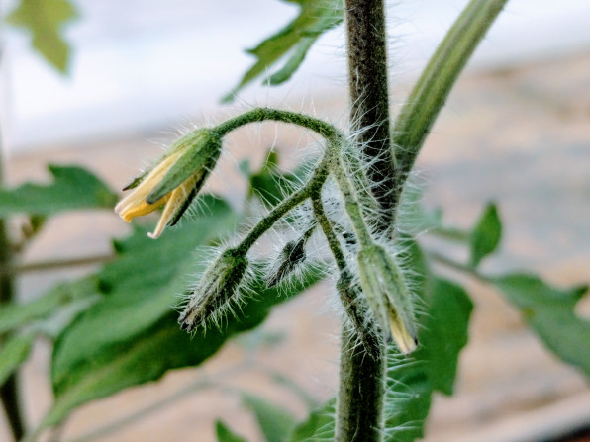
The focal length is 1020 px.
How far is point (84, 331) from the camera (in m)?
0.177
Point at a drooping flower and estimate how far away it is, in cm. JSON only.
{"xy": [172, 180], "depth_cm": 12.3}
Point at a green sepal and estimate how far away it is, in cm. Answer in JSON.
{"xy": [189, 161], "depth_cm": 12.4}
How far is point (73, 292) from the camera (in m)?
0.212
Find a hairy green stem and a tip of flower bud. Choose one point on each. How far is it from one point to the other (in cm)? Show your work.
Hairy green stem: pixel (277, 117), depth ≈ 12.8 cm
Tip of flower bud: pixel (214, 290), depth ≈ 13.0 cm
Difference across the image ≈ 2.3 cm
Depth difference = 13.0 - 12.8 = 0.2 cm
Total distance = √(difference across the image² + depth difference²) = √(2.3² + 0.2²) = 2.3 cm
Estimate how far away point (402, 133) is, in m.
0.145
